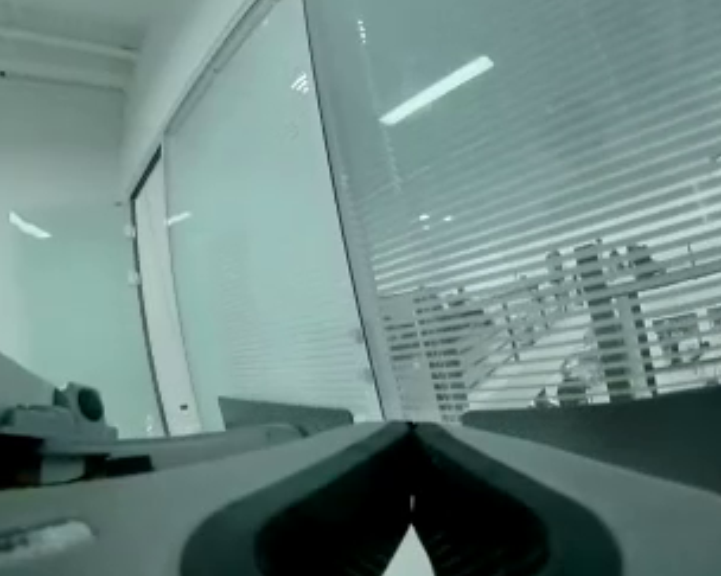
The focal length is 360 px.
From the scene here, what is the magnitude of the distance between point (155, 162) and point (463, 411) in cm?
206.0

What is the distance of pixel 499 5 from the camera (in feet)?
1.62

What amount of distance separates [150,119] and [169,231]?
0.71 m

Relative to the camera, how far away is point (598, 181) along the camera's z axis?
444 millimetres

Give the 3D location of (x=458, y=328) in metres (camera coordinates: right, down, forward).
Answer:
(0.180, 0.077, 0.648)

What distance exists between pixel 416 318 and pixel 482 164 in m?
0.33

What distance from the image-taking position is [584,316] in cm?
48.8

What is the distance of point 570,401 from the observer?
51.0 centimetres

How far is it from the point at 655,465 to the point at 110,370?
8.605 feet

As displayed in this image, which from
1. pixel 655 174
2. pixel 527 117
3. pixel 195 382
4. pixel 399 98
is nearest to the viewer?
pixel 655 174

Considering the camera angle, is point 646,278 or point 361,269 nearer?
point 646,278

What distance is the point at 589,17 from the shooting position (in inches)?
15.52

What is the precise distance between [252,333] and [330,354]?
378 millimetres

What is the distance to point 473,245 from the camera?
60.9cm

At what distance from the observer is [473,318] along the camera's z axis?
2.050 ft

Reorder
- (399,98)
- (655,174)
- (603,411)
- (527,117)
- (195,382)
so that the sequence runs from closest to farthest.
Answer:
(655,174), (603,411), (527,117), (399,98), (195,382)

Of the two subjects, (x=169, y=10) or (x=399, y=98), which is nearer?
(x=399, y=98)

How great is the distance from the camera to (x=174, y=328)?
67.56 inches

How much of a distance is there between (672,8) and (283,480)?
676 millimetres

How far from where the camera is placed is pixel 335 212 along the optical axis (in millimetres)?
821

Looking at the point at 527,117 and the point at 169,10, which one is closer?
the point at 527,117

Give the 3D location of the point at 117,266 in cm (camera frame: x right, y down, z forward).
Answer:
(-160.0, -10.6, 218.6)

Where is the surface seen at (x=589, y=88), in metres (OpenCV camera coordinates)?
(0.344, -0.301, 0.424)
